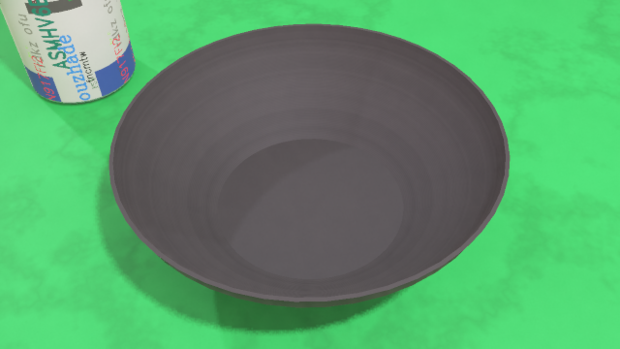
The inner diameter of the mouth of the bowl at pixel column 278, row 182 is 201mm.
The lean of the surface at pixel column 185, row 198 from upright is 49°.
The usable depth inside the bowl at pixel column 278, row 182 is 54mm.
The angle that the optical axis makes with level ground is 46°.
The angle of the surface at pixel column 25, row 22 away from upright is 0°.
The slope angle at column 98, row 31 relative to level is 90°.
